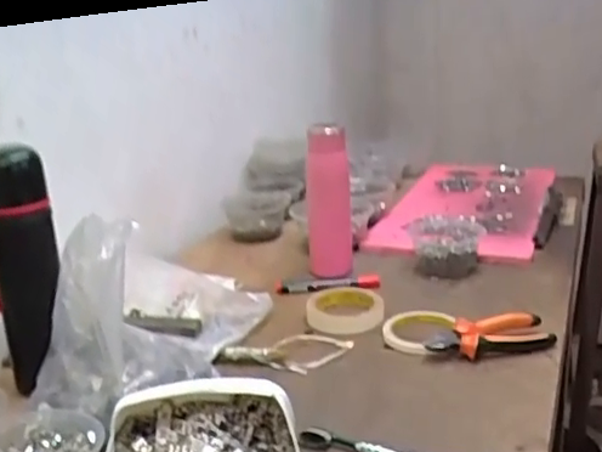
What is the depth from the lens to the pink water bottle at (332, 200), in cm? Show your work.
Edge pixels: (324, 123), (332, 277)
Real size across the view ≈ 22.5 cm
Size in pixels = √((332 - 324)² + (277 - 123)²) = 154 px
Focal length ≈ 710 px
Depth = focal length · real size / size in pixels = 710 · 22.5 / 154 = 103.7 cm
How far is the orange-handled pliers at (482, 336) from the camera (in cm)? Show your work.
Edge pixels: (425, 348), (554, 334)
Real size across the view ≈ 14.6 cm
Size in pixels = √((554 - 425)² + (348 - 334)²) = 130 px
Depth = focal length · real size / size in pixels = 710 · 14.6 / 130 = 79.7 cm
